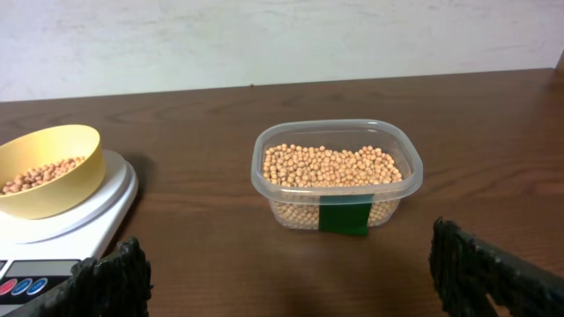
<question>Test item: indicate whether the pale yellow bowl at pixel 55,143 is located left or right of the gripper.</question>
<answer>Left</answer>
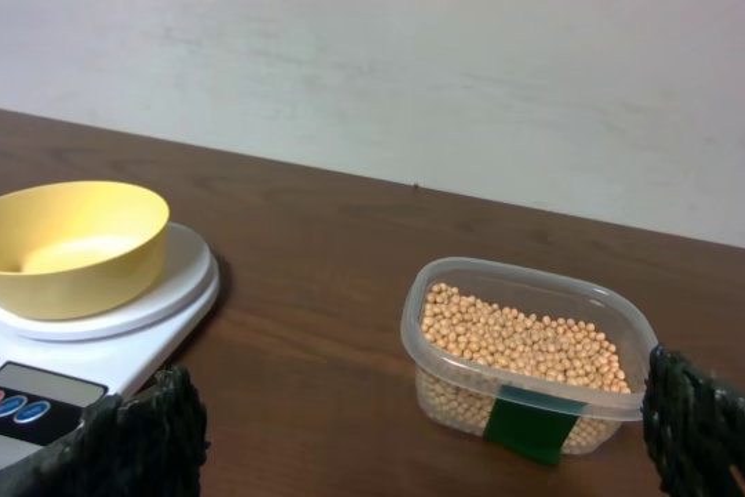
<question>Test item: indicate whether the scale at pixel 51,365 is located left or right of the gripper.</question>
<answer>Left</answer>
